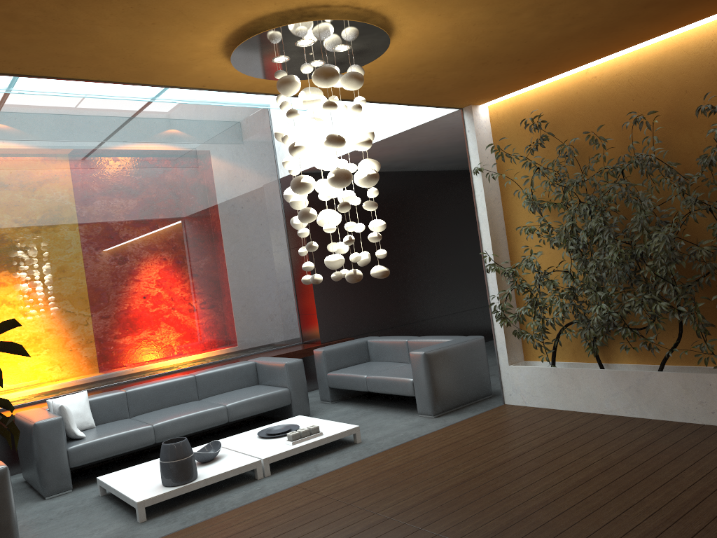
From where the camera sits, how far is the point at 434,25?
154 inches

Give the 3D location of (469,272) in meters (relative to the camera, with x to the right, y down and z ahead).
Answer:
(1.90, 0.07, 10.61)

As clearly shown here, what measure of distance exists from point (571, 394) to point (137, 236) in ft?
17.4

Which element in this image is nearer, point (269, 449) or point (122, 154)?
point (269, 449)

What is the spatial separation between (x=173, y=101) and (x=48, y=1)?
4.30m

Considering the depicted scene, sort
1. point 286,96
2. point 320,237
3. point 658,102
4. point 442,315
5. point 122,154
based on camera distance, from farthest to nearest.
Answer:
point 442,315 → point 320,237 → point 122,154 → point 658,102 → point 286,96

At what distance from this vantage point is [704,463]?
3961 mm

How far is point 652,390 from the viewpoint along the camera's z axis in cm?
501

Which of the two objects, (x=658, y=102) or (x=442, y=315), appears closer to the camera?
(x=658, y=102)

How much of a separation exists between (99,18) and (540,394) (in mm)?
4748

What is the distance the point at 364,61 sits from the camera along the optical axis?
419 centimetres

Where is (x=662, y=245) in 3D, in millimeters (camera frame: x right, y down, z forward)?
(2223, -171, 4537)

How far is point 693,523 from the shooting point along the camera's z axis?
3189 millimetres

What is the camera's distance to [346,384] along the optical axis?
23.4 feet

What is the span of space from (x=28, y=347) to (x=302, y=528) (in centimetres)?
449

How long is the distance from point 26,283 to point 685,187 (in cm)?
657

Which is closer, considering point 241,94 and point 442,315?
point 241,94

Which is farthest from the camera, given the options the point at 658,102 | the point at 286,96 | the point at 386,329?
the point at 386,329

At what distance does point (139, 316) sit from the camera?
24.9 ft

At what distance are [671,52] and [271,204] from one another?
5518 mm

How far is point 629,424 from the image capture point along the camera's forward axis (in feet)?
16.3

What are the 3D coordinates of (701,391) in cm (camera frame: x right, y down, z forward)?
(260, 93, 471)

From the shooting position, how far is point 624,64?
5.15 m
